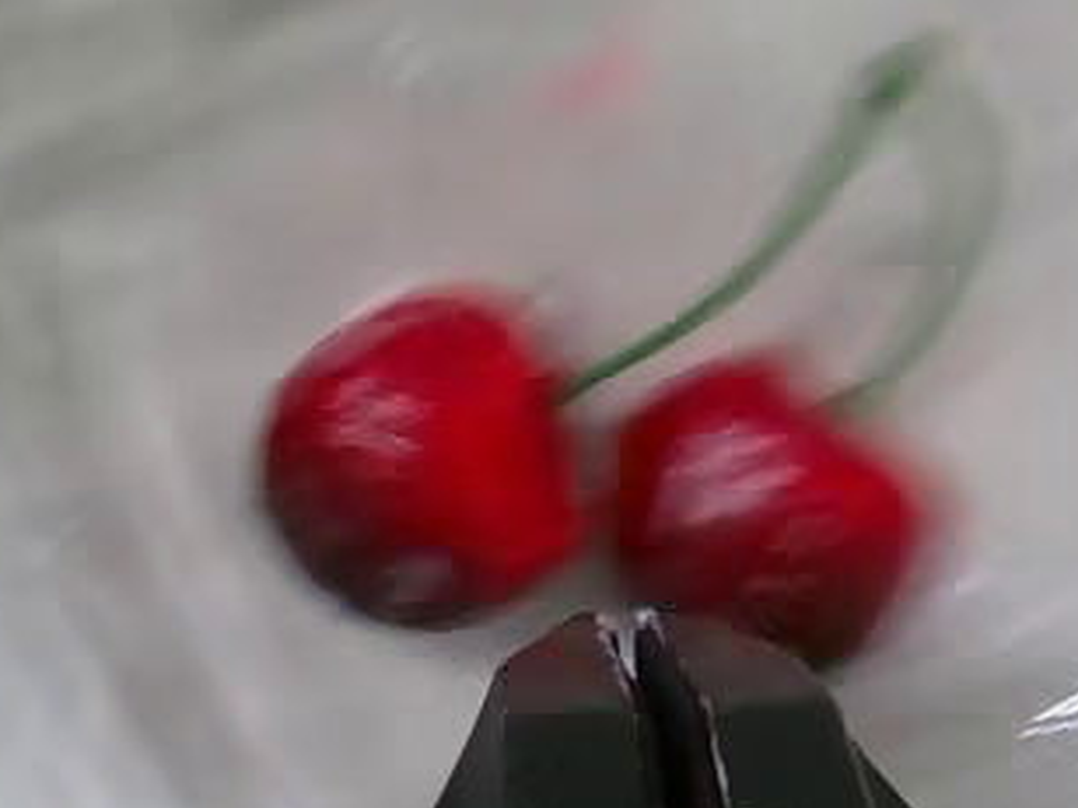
the red cherry at (418,449) width: 29 millimeters
point-to-point distance the red cherry at (418,449)–the green stem at (894,82): 56 millimeters
the red cherry at (418,449) z-depth: 128 millimeters
depth to the green stem at (894,82): 127 millimeters
